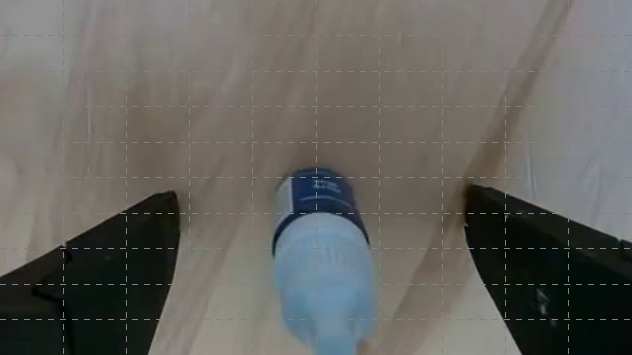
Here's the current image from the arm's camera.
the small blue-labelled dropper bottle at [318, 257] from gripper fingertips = 30 mm.
